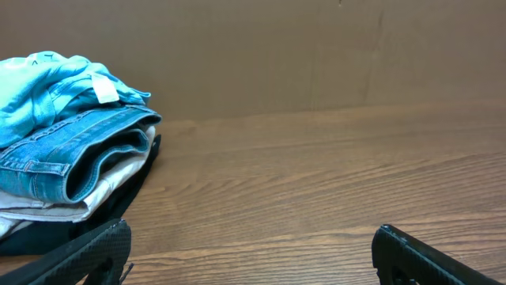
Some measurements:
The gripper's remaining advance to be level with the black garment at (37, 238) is 136 mm.
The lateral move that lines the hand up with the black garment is 240 mm to the left.
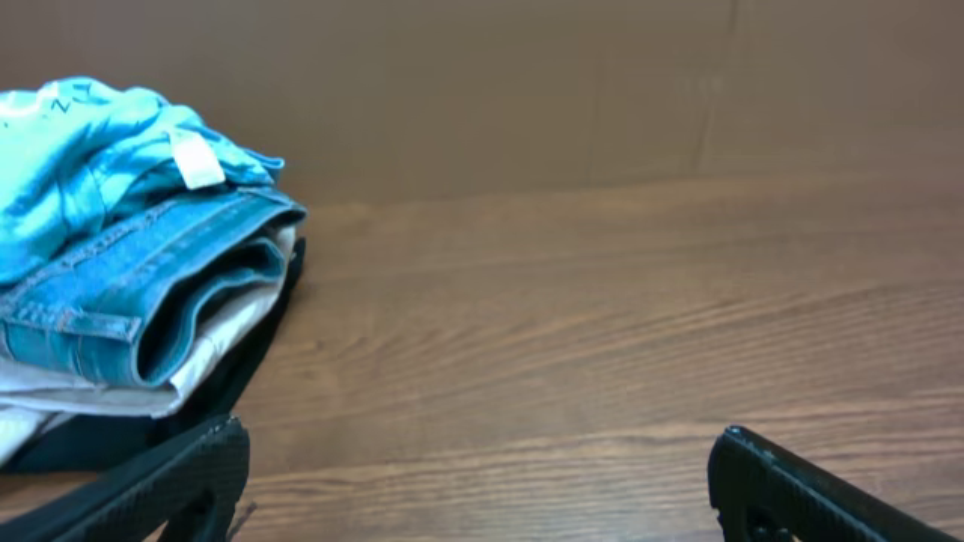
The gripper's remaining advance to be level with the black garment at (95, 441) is 150 mm.
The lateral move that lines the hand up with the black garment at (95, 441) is 239 mm to the left.
